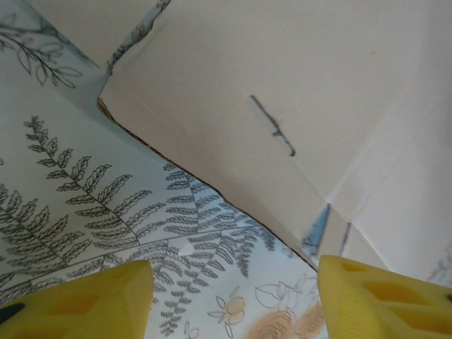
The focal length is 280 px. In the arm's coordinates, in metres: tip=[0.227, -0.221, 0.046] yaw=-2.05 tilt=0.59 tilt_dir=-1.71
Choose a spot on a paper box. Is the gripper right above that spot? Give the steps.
Paper box: at (346, 77)
Spot straight below the gripper: (194, 234)
Gap right in the picture ≈ 0.088 m
Gap up in the picture ≈ 0.066 m
Picture right, in the arm's axes = (cos(yaw), sin(yaw)) = (cos(-2.05), sin(-2.05)) = (-0.461, -0.887)
Picture up, in the arm's axes = (-sin(yaw), cos(yaw)) = (0.887, -0.461)
Move = gap right × picture right + gap up × picture up = 0.088 × (-0.461, -0.887) + 0.066 × (0.887, -0.461) = (0.018, -0.108) m
Target = tip + move = (0.227, -0.221) + (0.018, -0.108) = (0.245, -0.329) m
Length of the move = √(0.018² + (-0.108)²) = 0.109 m
Lined up (within 0.02 m)? 0.109 ≥ 0.02, so no
